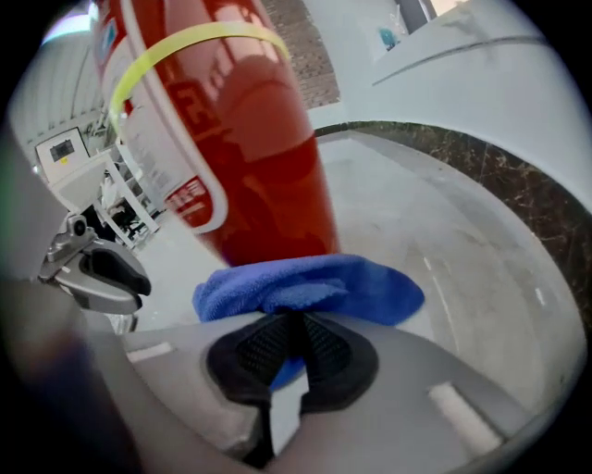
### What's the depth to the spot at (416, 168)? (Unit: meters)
0.267 m

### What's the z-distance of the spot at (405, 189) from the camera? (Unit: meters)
0.218 m

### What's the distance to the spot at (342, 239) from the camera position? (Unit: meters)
0.183 m

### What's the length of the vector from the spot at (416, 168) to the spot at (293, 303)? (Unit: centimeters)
41.1 cm

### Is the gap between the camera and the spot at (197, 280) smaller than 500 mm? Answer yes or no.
yes

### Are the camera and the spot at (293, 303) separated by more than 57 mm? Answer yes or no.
yes

